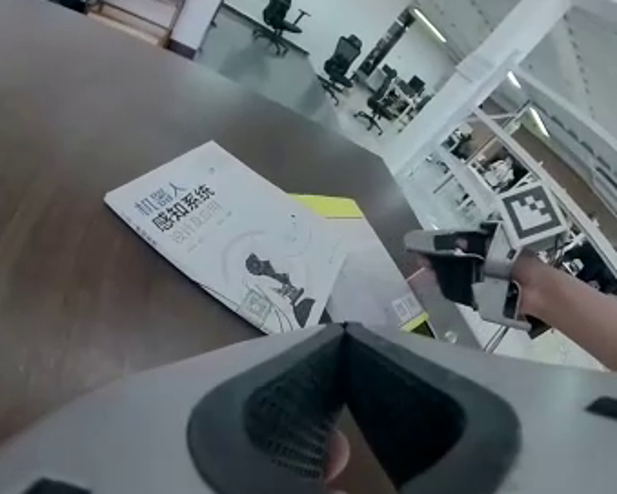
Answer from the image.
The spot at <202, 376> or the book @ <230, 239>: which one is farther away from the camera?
book @ <230, 239>

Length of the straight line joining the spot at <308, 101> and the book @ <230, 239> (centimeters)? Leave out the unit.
344.2

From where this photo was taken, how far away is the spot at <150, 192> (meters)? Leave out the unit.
0.291

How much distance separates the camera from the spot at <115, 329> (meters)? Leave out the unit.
0.209

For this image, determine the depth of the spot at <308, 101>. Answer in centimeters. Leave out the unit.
320.8

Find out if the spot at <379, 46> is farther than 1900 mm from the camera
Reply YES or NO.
YES.

